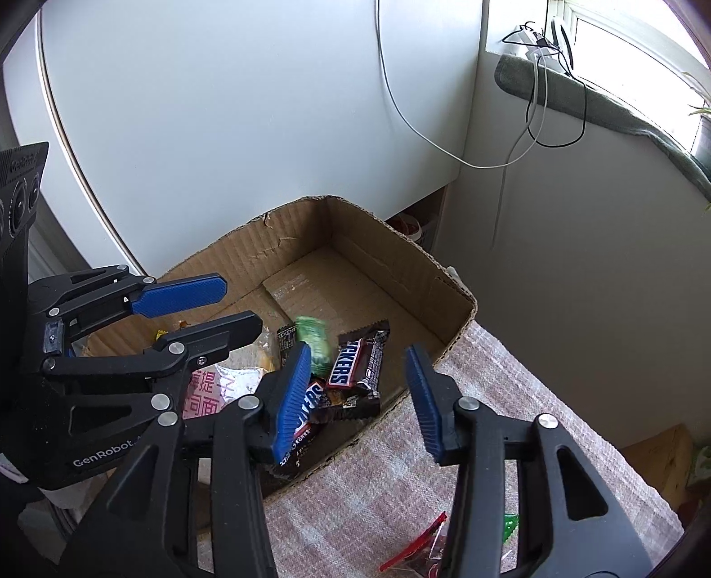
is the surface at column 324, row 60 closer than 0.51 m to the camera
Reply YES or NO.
YES

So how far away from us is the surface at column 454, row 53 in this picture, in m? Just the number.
0.314

